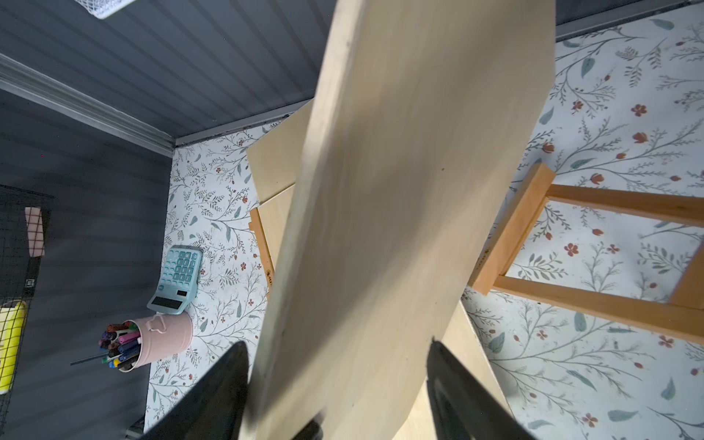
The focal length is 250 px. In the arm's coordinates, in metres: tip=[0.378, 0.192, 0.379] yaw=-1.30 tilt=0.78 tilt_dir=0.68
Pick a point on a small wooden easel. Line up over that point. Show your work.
Small wooden easel: at (609, 307)
Spot straight below the gripper: (420, 298)
Error right in the picture: about 0.172 m
Error up in the picture: about 0.006 m (measured in the arm's xy plane; from this camera angle, the point appears below the landing spot)
Picture right, in the arm's axes = (cos(yaw), sin(yaw)) = (cos(-1.30), sin(-1.30)) = (0.267, -0.964)
Picture up, in the arm's axes = (-sin(yaw), cos(yaw)) = (0.964, 0.267)
Move = error right * picture right + error up * picture up = 0.172 * (0.267, -0.964) + 0.006 * (0.964, 0.267) = (0.052, -0.164) m
Goal = tip + move = (0.378, 0.192) + (0.052, -0.164) = (0.430, 0.028) m
Length of the move = sqrt(0.052^2 + (-0.164)^2) = 0.172 m
Lined up already (within 0.02 m)? 0.172 >= 0.02, so no
